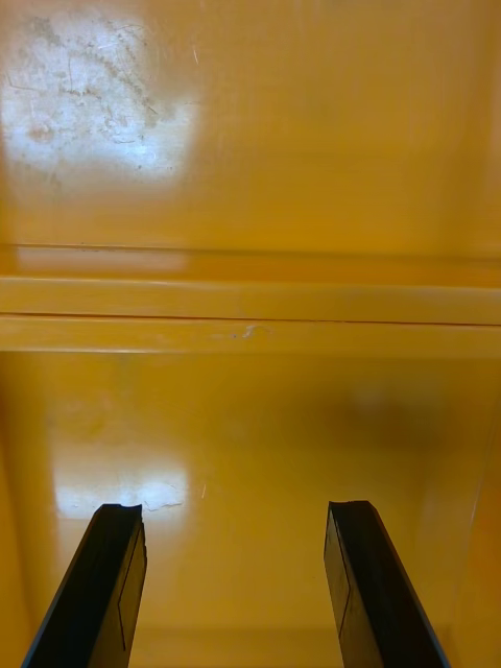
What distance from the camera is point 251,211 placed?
21.3cm

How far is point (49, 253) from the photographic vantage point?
208 millimetres

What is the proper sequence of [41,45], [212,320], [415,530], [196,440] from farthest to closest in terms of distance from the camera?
[415,530]
[196,440]
[41,45]
[212,320]

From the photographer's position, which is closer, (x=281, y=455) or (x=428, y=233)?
(x=428, y=233)

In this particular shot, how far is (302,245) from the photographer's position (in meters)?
0.217

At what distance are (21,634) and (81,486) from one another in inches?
4.94

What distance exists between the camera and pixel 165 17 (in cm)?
18.8

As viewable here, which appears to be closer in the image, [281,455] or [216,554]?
[281,455]

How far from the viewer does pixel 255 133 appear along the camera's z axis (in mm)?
203

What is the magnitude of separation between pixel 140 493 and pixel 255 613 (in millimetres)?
126

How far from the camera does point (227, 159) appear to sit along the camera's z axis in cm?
20.6

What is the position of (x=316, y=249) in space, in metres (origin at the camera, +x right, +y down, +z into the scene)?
(0.040, -0.039, 0.218)

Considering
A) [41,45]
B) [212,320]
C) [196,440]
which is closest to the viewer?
[212,320]

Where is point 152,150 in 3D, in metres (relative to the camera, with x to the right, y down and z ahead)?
(-0.044, -0.087, 0.204)

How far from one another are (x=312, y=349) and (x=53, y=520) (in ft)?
0.705

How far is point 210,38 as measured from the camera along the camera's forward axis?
191 mm

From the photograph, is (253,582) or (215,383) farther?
(253,582)

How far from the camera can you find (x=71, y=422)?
245 millimetres

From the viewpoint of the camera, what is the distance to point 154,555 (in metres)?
0.273

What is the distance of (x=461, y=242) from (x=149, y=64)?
0.182 meters

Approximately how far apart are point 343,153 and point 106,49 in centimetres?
12.4

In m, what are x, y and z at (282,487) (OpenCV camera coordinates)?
(0.026, 0.104, 0.259)
